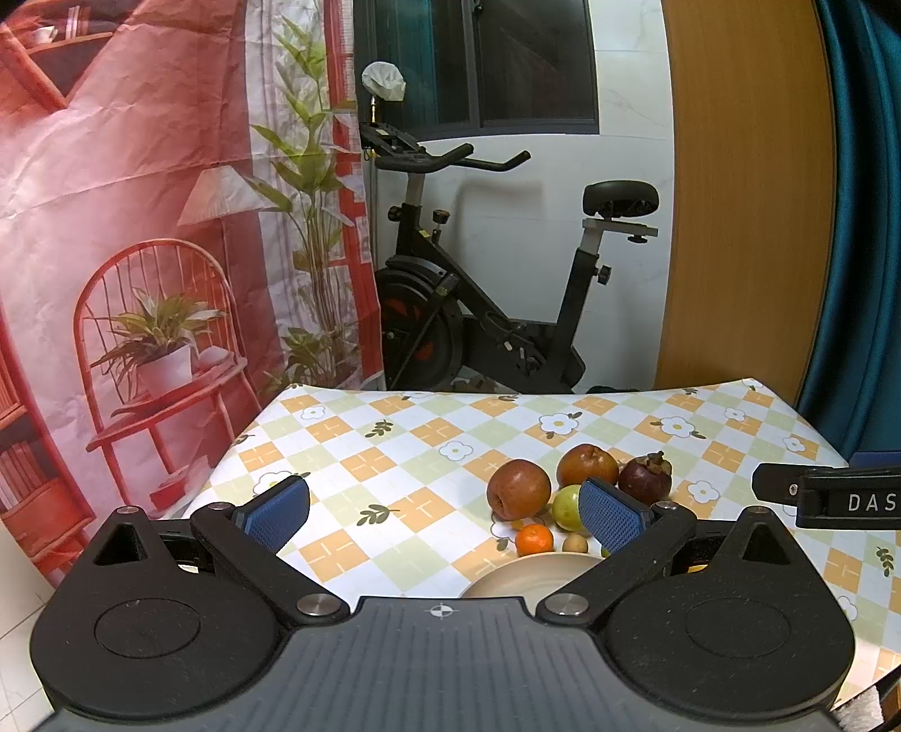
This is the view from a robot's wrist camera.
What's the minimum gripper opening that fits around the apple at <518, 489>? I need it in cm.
Approx. 6.4 cm.
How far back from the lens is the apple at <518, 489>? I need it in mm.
Approx. 389 mm.
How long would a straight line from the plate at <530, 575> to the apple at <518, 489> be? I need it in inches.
Approx. 3.4 in.
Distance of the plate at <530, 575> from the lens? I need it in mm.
Approx. 334 mm.
